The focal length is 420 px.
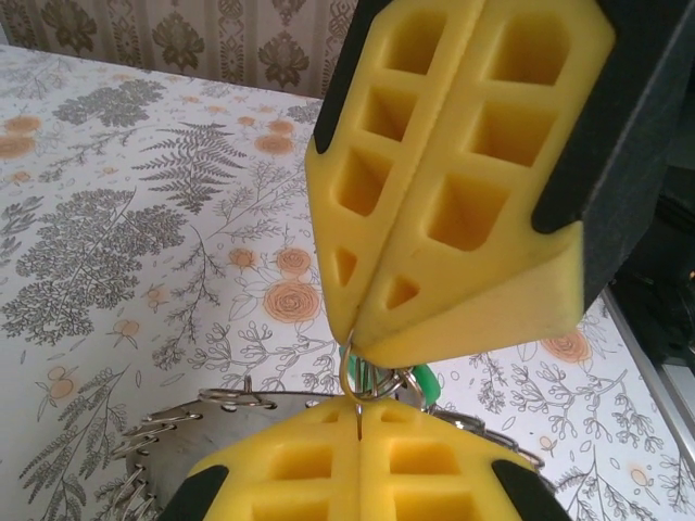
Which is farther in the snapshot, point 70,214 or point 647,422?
point 70,214

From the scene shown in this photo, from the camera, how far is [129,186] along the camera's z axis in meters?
0.363

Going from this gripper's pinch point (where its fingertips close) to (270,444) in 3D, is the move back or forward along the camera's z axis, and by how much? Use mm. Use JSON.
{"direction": "back", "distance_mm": 23}

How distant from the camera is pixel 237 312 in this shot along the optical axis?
0.286m

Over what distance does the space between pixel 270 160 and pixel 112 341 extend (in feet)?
0.777

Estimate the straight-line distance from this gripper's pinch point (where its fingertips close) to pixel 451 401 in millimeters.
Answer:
187

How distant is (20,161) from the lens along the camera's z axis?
364mm

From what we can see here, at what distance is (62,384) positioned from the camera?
0.232 metres

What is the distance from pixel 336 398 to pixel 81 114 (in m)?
0.479

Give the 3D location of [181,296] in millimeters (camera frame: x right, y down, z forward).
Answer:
(-115, 24, 287)

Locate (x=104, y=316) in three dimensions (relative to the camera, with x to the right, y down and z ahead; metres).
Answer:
(-0.157, 0.035, 0.267)

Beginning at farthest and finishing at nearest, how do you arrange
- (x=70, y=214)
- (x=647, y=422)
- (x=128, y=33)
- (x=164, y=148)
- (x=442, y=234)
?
(x=128, y=33), (x=164, y=148), (x=70, y=214), (x=647, y=422), (x=442, y=234)

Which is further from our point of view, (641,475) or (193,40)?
(193,40)

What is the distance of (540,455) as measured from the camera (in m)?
0.245

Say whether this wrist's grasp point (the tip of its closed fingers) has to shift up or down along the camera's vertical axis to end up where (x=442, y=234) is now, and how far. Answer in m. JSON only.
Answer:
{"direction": "up", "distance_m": 0.038}

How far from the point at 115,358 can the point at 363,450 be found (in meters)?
0.230

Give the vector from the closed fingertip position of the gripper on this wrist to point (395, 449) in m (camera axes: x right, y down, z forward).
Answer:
(0.006, -0.003, -0.023)

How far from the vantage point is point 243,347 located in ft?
0.875

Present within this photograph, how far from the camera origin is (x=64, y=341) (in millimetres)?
250

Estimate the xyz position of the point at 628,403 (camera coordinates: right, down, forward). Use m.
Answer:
(0.186, 0.095, 0.281)

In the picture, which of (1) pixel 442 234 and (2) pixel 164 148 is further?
(2) pixel 164 148

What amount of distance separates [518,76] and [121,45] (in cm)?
66.4

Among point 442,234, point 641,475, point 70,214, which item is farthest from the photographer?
point 70,214

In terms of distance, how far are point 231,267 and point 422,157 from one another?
0.879 ft

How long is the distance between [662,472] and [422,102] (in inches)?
11.60

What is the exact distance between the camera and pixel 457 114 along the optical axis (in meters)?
0.063

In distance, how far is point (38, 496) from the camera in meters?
0.193
